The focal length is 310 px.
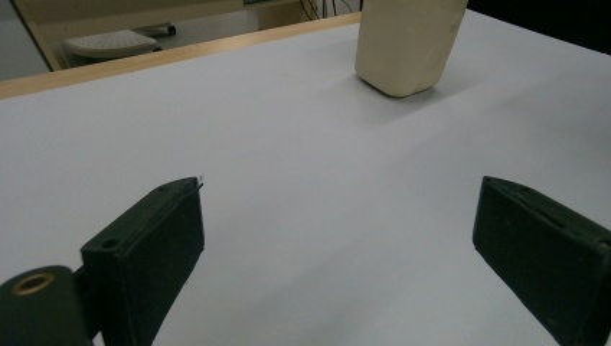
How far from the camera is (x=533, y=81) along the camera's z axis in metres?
0.389

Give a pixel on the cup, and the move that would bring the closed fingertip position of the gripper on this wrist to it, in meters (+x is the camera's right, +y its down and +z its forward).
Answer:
[408, 45], offset (0.088, -0.129, 0.183)

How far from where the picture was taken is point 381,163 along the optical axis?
266 mm

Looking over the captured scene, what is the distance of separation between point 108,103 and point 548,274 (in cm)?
37.0

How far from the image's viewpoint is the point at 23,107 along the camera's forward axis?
30.7 cm

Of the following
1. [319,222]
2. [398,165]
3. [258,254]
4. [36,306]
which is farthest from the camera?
[398,165]

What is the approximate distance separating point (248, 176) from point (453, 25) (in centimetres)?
24.8

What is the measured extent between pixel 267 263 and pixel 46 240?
0.144 metres

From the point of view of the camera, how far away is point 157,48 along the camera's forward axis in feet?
5.777

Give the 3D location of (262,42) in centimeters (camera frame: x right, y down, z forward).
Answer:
(-6.7, -20.6, 49.1)

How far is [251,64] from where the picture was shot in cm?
39.5

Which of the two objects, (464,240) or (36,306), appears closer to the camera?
(36,306)

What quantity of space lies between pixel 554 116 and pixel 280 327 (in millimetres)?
354

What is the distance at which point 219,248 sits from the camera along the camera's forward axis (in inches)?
7.91

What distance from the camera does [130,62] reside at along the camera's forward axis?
16.95 inches

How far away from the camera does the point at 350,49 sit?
0.437 meters

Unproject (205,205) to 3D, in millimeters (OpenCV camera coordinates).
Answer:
(-73, 23, 226)

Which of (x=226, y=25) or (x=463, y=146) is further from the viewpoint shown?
(x=226, y=25)
